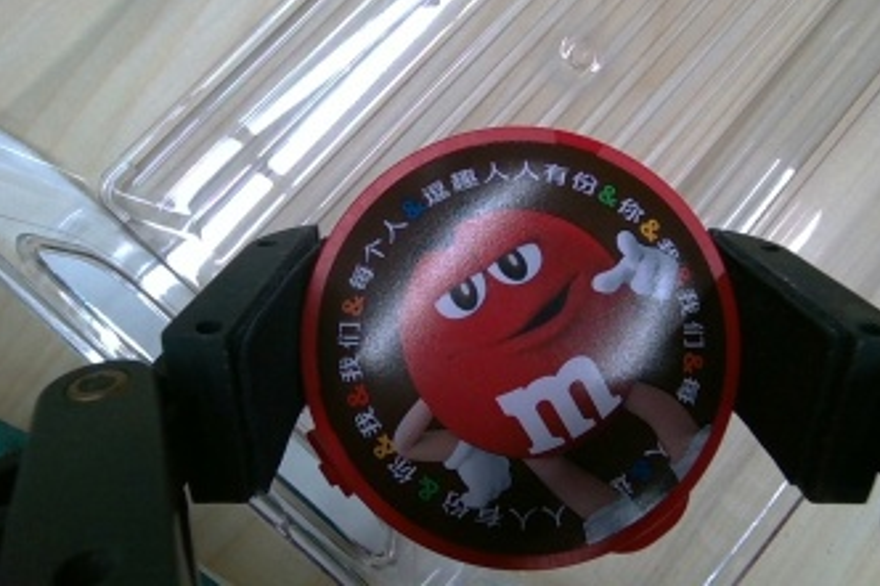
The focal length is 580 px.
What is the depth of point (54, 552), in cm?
4.6
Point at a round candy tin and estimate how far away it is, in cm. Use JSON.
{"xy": [523, 340], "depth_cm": 8.0}
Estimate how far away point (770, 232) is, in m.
0.18
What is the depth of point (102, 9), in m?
0.17
